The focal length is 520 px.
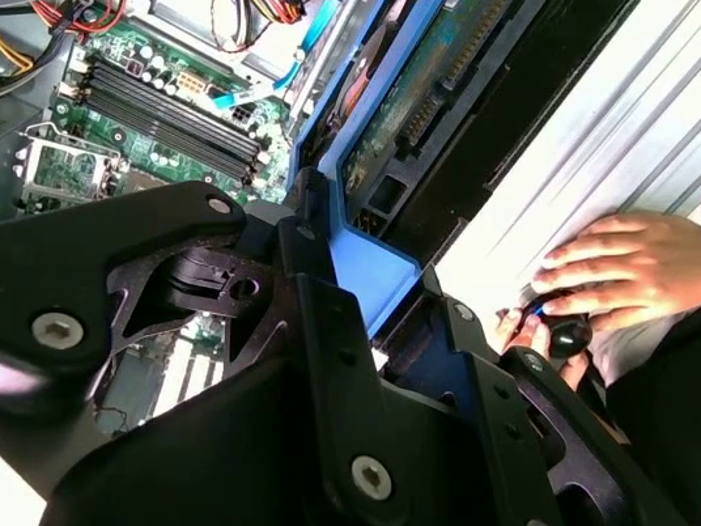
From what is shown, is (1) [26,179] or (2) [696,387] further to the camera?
(2) [696,387]

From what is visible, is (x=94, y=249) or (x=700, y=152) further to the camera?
(x=700, y=152)

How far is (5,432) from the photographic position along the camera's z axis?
62mm

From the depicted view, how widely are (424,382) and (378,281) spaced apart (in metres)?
0.030

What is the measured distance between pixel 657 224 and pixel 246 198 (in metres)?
0.351

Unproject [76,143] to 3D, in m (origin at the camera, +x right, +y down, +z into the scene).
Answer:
(-0.208, -0.091, 0.380)

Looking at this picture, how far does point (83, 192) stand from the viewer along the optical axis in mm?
408

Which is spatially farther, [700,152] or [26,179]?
[700,152]

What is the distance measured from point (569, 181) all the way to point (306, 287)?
0.412 metres

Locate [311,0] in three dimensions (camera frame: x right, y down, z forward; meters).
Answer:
(-0.026, -0.175, 0.342)

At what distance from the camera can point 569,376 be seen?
1.667 feet

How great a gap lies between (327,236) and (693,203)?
1.500 feet

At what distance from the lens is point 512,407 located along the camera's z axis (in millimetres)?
95

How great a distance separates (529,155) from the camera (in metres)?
0.436

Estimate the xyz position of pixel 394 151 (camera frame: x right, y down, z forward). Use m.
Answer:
(0.011, -0.028, 0.132)

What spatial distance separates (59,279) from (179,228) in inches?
1.04

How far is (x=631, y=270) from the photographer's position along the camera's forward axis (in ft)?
1.472

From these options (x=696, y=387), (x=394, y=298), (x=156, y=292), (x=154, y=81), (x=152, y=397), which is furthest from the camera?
(x=696, y=387)

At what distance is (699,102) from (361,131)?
0.388 m

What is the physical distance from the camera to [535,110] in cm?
11.9

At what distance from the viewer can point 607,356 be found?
0.836 metres

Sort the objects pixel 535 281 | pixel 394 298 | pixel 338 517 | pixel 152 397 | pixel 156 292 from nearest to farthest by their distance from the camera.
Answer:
pixel 338 517 < pixel 156 292 < pixel 394 298 < pixel 152 397 < pixel 535 281

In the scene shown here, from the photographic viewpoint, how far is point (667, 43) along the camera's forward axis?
15.57 inches
